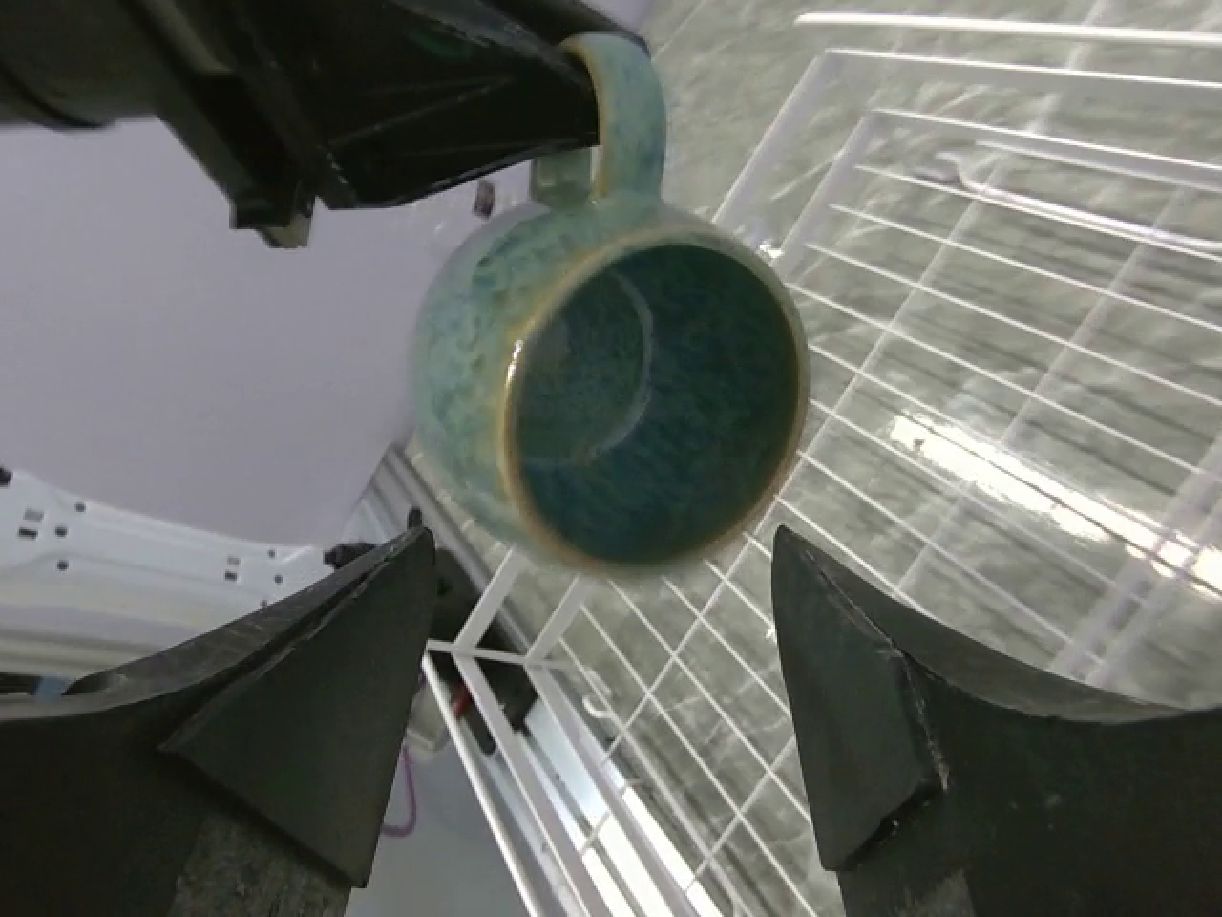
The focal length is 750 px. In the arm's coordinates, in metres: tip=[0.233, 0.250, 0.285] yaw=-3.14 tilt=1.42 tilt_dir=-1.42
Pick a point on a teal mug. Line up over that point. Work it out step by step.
Teal mug: pixel (608, 352)
Where the gripper would land: (1049, 712)
Error right in the picture: about -0.038 m
Error up in the picture: about 0.085 m
Picture right, in the arm's axes = (cos(yaw), sin(yaw)) = (cos(-3.14), sin(-3.14)) = (-1.000, -0.002)
Picture up, in the arm's axes = (-sin(yaw), cos(yaw)) = (0.002, -1.000)
Move = error right * picture right + error up * picture up = -0.038 * (-1.000, -0.002) + 0.085 * (0.002, -1.000) = (0.038, -0.085) m
Goal = tip + move = (0.233, 0.250) + (0.038, -0.085) = (0.271, 0.165) m
Length of the move = sqrt(0.038^2 + (-0.085)^2) = 0.093 m
Lined up before moving (within 0.02 m)? 0.093 >= 0.02, so no
